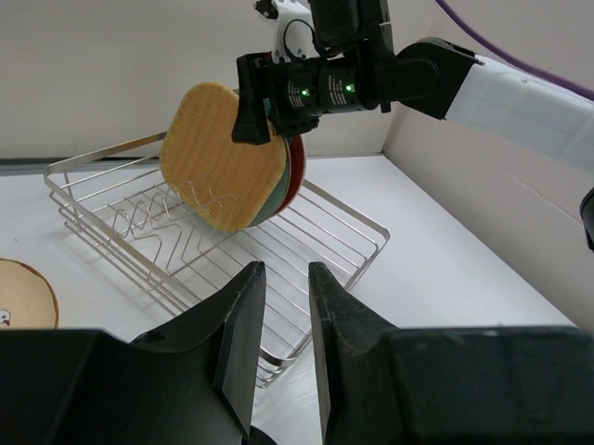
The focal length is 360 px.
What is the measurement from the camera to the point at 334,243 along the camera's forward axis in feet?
2.272

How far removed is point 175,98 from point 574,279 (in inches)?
34.75

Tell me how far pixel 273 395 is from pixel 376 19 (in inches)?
16.53

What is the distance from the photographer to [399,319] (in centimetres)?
58.9

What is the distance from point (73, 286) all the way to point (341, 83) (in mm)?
411

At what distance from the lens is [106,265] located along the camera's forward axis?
50.3cm

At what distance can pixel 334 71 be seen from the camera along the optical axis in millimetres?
357

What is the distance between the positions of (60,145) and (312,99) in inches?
19.81

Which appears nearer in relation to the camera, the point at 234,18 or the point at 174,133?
the point at 174,133

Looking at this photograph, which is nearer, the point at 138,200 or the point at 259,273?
the point at 259,273

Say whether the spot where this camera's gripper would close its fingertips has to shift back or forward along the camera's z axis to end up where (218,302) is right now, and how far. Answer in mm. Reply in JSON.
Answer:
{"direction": "back", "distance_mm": 52}

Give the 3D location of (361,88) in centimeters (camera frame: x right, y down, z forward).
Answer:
(6.0, -13.4, 34.9)

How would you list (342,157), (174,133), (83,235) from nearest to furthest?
(83,235) → (174,133) → (342,157)

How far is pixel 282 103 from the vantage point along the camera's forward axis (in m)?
0.415

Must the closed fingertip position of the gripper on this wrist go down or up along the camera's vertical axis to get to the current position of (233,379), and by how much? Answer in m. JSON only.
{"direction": "down", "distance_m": 0.020}

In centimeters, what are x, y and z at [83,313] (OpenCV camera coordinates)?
(-26.4, 10.6, 44.1)

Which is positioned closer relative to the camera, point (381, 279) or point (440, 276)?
point (381, 279)

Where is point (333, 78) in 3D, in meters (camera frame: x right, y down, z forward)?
(0.034, -0.148, 0.359)

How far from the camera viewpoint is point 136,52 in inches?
23.66

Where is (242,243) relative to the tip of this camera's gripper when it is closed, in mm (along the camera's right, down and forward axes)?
(-91, 10, 472)

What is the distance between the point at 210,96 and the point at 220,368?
0.529m

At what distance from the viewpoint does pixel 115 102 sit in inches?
25.07

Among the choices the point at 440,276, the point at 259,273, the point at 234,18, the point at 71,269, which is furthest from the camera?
the point at 440,276

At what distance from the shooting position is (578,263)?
73.6cm

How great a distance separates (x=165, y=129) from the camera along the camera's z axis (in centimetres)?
71.8

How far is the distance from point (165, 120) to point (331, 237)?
397 mm

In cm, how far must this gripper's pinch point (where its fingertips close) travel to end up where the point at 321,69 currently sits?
28.1
